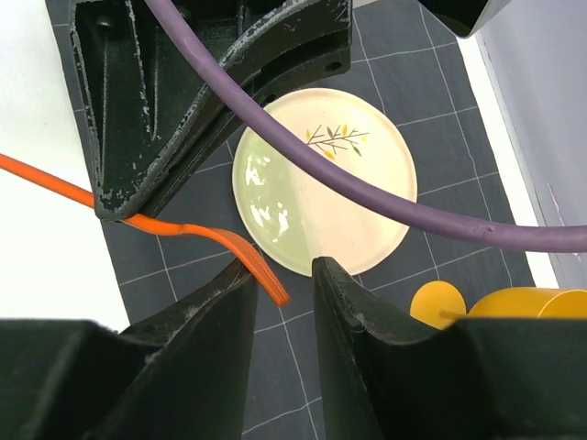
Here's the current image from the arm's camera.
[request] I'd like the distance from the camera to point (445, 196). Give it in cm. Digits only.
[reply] 43.7
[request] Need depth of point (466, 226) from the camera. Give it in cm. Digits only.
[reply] 9.5
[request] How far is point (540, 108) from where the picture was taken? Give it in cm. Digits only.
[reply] 47.0
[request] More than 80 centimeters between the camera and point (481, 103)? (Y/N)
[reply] N
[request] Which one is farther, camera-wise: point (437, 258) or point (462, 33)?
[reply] point (437, 258)
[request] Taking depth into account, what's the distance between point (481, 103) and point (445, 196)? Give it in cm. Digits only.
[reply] 14.1
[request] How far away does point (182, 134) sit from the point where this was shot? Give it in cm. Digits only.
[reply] 13.1
